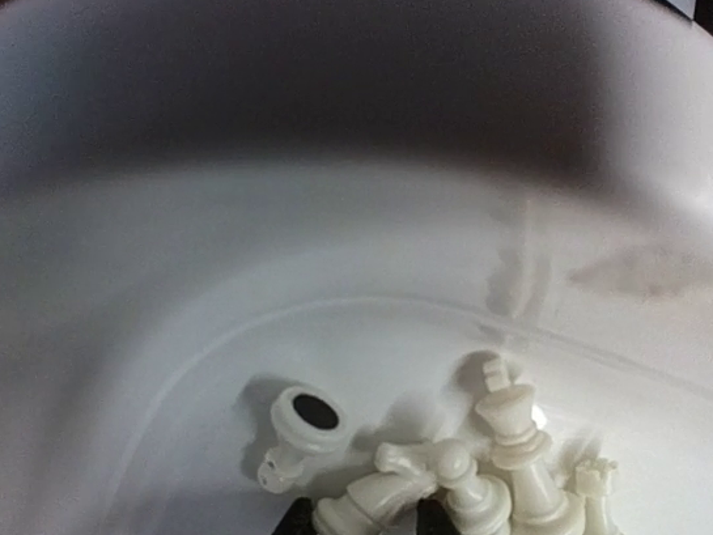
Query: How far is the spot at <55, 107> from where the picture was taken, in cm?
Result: About 8.8 centimetres from the camera.
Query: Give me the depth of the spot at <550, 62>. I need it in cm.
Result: Close to 8.0 centimetres.
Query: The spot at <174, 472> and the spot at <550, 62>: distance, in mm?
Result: About 124 millimetres apart.
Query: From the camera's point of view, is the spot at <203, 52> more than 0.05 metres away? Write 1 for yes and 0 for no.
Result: 1
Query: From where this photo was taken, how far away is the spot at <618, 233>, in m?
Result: Approximately 0.088 metres.
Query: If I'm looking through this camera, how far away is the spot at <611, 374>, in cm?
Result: 8.7 centimetres, roughly.
